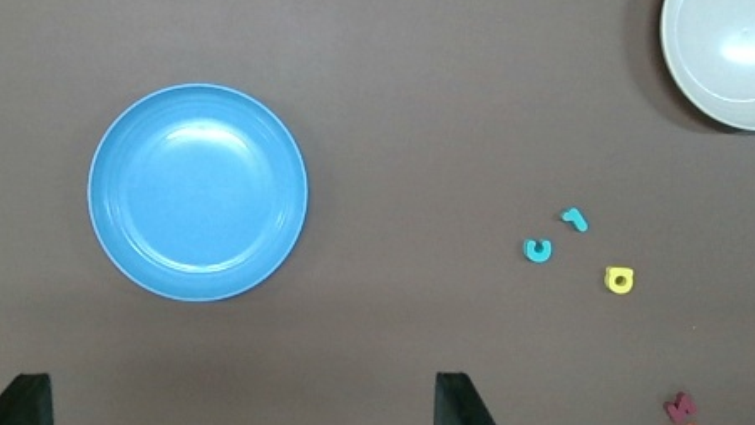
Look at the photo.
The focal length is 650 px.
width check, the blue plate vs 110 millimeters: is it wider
yep

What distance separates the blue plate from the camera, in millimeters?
That's 606 millimeters.

